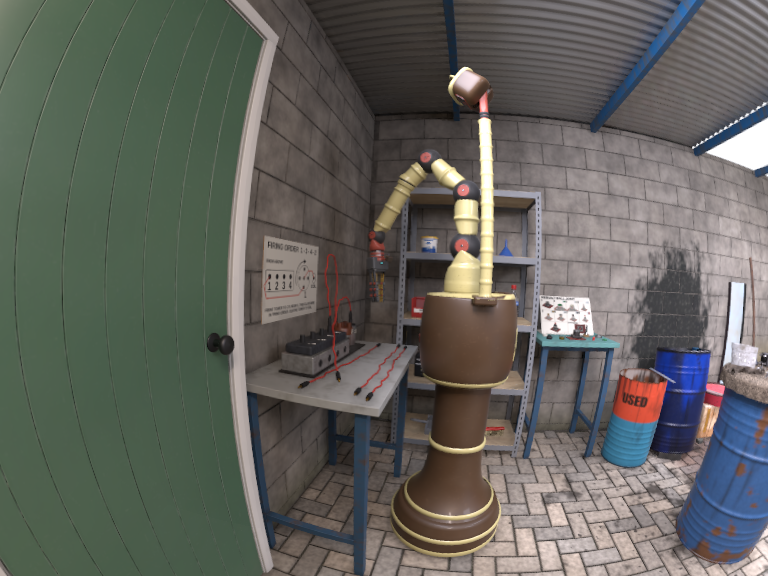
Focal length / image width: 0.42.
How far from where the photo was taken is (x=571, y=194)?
2164 millimetres

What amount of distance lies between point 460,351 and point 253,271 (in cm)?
80.1

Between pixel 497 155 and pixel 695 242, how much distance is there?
202.9 centimetres

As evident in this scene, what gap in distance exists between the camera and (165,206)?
58.0 centimetres

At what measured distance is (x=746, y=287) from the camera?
1694 millimetres

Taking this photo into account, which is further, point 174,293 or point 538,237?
point 538,237

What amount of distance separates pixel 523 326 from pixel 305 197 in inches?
58.23

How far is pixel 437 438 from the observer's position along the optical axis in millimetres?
1219

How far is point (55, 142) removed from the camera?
0.289m

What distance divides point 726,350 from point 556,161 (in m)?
2.509

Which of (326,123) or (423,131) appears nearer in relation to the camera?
(326,123)

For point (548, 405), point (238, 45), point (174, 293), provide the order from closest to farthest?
point (174, 293) → point (238, 45) → point (548, 405)

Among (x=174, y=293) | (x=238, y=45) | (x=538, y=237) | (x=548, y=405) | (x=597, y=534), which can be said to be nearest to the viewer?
(x=174, y=293)

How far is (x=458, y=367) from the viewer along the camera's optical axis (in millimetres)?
1099

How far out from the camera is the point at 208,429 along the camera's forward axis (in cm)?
72.8

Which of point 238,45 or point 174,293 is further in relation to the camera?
point 238,45

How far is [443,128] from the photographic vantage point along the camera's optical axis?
7.800 ft

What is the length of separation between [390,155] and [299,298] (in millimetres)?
1595

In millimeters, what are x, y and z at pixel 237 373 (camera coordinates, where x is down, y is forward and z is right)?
(251, 852, -431)

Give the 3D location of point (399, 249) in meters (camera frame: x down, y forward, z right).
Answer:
(-0.301, 2.493, 0.121)

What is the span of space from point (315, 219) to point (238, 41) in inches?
38.79

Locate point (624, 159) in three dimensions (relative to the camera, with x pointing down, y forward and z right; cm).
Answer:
(-108.9, 202.6, 203.9)

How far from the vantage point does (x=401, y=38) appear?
146.9 centimetres
